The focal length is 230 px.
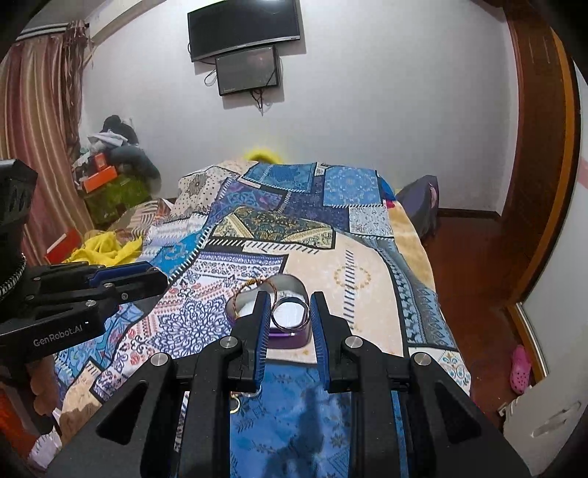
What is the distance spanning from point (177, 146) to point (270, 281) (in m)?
1.653

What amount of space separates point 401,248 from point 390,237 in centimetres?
5.2

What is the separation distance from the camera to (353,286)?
29.5cm

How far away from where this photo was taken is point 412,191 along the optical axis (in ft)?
4.239

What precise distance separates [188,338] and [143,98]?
74.87 inches

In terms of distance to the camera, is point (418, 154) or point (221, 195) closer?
point (221, 195)

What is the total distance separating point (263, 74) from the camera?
3.594 ft

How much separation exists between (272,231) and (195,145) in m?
1.413

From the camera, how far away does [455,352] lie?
19.0 centimetres

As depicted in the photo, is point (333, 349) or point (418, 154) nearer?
point (333, 349)

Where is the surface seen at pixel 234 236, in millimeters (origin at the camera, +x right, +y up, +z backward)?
(-99, 12, -425)

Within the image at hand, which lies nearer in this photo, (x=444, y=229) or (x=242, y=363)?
(x=242, y=363)

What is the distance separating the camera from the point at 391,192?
704 mm

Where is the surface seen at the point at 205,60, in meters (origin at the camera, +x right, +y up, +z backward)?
(-0.543, 1.238, -1.093)

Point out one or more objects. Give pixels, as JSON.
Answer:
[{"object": "silver ring", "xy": [289, 313]}, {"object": "bed", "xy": [331, 228]}]

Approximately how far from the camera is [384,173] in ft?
4.707

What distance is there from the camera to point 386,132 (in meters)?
1.268

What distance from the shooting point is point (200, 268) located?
38.0 cm
